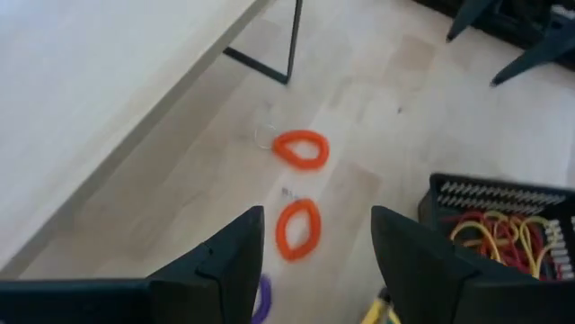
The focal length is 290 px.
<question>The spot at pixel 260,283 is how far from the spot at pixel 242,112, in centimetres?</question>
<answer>I'd say 17.6 cm.</answer>
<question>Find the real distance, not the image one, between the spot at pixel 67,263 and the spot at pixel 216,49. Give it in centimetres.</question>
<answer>I get 22.3 cm.</answer>
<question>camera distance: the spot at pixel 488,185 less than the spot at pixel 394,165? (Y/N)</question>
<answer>Y.</answer>
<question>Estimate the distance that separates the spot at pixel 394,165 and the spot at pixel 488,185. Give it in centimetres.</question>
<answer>Straight line: 8.6 cm.</answer>
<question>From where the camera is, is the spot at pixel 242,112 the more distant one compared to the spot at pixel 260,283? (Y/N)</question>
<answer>Y.</answer>
